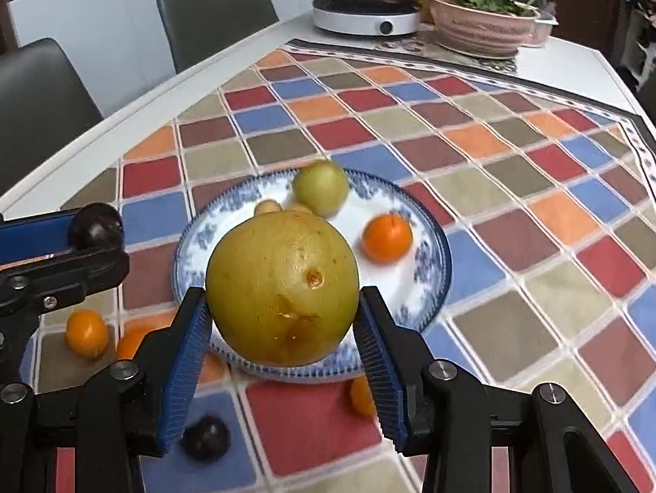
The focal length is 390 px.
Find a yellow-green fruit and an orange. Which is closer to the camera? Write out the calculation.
Yellow-green fruit: at (281, 276), depth ≈ 10.1 cm
Orange: at (386, 239), depth ≈ 28.4 cm
Depths: 10.1 < 28.4
Closer: yellow-green fruit
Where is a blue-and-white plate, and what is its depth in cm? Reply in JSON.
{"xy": [414, 285], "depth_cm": 27.2}
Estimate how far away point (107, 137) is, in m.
0.512
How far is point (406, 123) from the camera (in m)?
0.480
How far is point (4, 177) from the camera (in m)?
0.704
